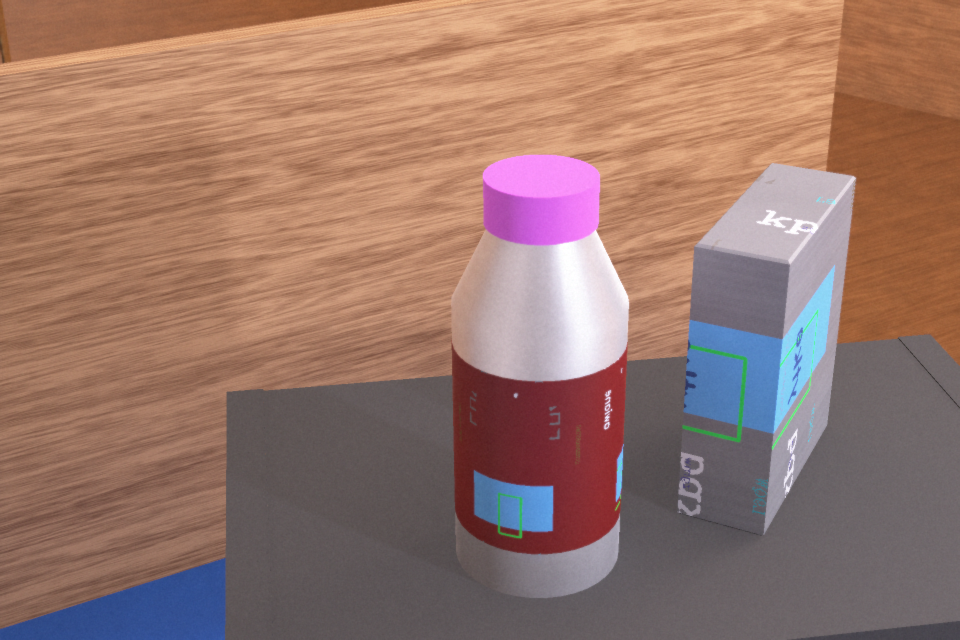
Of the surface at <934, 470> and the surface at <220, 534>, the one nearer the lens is the surface at <934, 470>.
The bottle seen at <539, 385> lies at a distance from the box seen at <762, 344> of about 7 cm.
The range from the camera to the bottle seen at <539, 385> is 37 cm.
